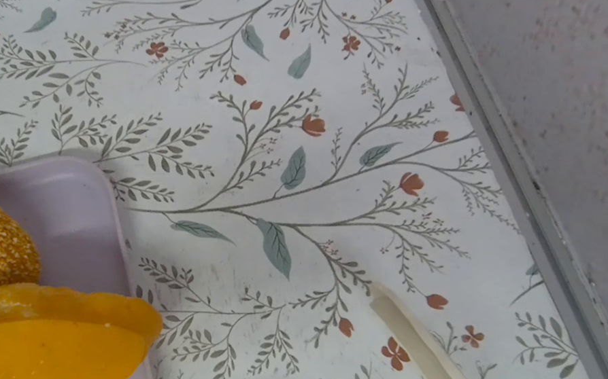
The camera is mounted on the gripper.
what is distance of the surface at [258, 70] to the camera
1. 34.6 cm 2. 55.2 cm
1
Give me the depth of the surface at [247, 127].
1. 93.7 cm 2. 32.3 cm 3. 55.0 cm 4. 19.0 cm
2
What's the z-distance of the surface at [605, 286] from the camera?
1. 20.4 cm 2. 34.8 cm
2
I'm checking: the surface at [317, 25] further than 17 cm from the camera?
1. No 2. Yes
2
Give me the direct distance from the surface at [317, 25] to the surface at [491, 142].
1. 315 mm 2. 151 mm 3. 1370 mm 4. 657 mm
2
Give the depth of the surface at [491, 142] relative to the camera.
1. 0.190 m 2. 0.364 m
2
